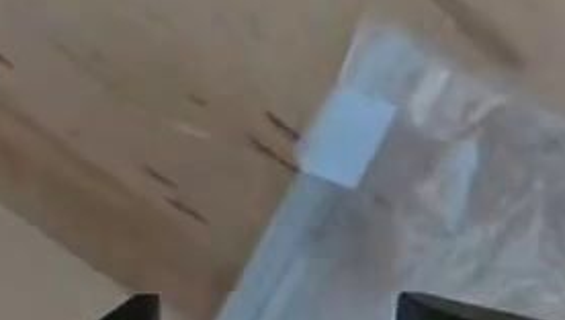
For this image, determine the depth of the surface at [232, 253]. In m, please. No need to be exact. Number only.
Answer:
0.11
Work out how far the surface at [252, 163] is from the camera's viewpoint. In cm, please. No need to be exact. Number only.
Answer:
10
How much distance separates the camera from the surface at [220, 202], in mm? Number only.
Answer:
105
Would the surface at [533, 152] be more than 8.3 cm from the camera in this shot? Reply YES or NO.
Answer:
YES
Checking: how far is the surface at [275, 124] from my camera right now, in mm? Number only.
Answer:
103
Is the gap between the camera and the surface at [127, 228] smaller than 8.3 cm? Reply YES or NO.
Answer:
NO
